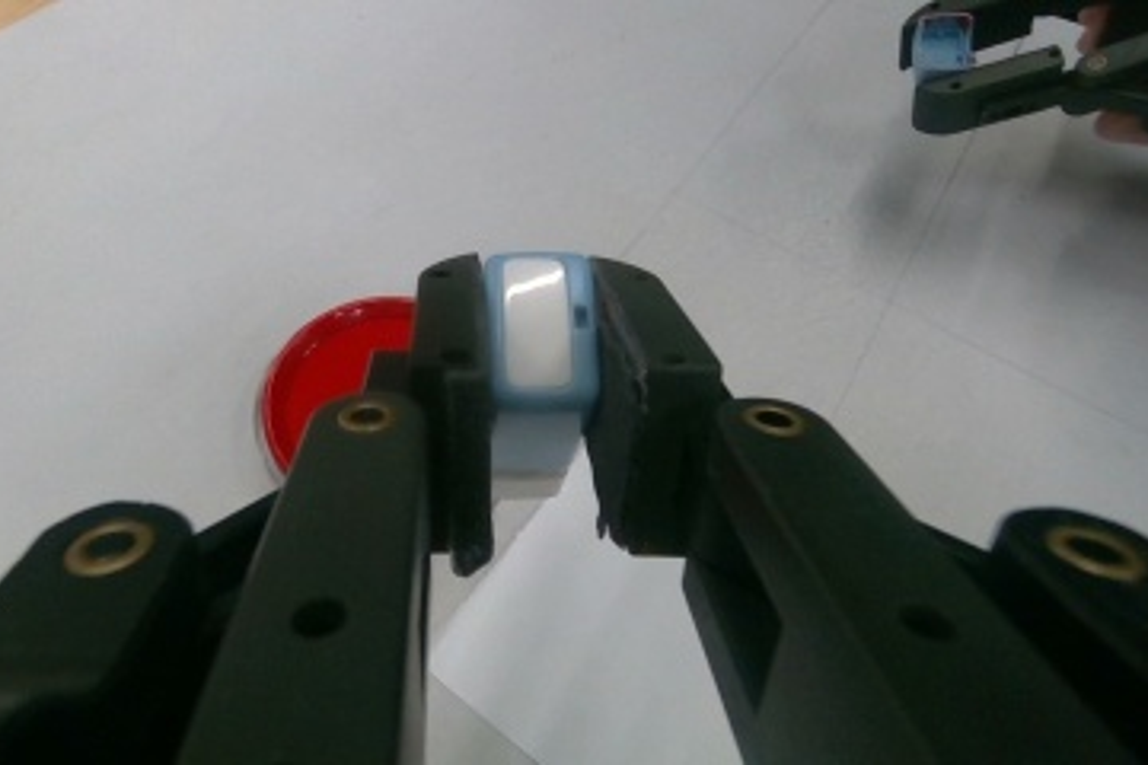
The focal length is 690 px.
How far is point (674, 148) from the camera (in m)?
0.296
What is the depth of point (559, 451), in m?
0.113
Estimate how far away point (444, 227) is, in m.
0.264
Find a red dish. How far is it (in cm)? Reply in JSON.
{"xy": [342, 374], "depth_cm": 21.4}
